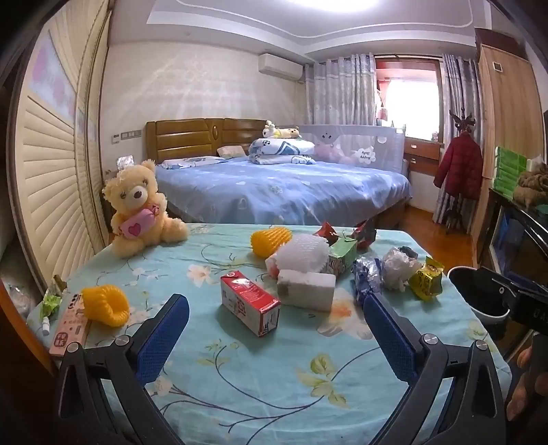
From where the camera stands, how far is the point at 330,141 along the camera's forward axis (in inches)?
90.67

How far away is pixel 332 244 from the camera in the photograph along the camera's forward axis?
0.424 metres

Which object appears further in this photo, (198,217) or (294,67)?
(294,67)

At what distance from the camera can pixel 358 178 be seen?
1177 millimetres

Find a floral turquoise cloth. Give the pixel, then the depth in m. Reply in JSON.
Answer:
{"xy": [274, 377], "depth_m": 0.209}

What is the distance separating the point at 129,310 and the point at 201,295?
133mm

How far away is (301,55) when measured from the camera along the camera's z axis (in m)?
2.296

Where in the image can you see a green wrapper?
(51, 303)

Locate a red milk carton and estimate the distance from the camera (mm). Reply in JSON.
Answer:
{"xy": [250, 302], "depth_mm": 266}

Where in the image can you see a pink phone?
[69,325]

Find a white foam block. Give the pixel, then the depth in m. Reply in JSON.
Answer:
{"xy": [307, 289], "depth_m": 0.303}

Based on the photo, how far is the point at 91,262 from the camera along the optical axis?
0.409 m

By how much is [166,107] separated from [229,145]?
89.3cm

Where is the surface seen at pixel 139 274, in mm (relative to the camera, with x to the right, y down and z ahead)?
(-287, 85, 385)

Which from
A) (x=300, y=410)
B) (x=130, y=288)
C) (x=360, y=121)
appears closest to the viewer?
(x=300, y=410)

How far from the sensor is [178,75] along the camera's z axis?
174.2 cm

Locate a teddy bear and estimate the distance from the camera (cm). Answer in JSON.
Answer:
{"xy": [139, 207], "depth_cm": 42.8}

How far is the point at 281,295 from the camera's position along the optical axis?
0.321 m

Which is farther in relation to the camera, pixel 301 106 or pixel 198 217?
pixel 301 106

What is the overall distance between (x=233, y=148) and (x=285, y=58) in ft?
5.686

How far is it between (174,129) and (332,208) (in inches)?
75.71

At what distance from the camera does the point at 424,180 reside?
219.7 cm

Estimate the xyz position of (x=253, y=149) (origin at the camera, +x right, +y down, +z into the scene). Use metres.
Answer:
(-0.218, -0.844, 2.019)
